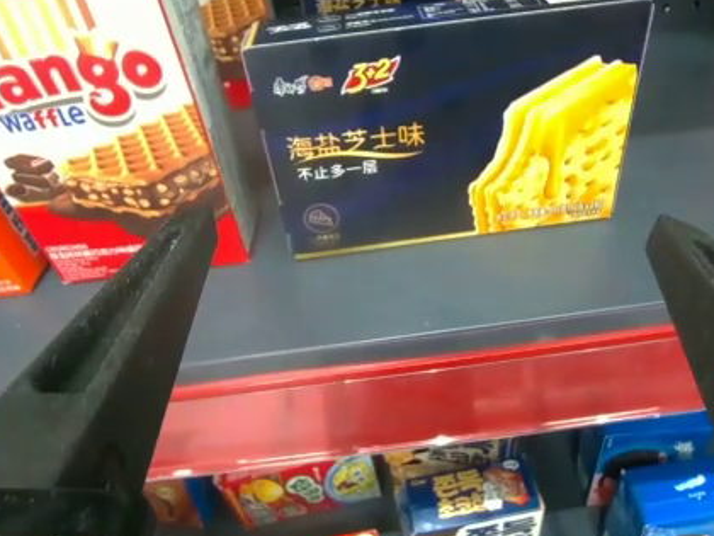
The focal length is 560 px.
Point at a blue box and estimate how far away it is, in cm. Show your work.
Location: (446, 126)
Opposite edges: (264, 144), (636, 94)
Size in the image = √((636 - 264)² + (144 - 94)²) = 375 px
Physical size ≈ 14.9 cm
Depth = focal length × physical size / size in the image = 560 × 14.9 / 375 = 22.3 cm
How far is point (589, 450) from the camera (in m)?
0.52
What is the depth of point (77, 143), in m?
0.20
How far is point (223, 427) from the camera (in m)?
0.22
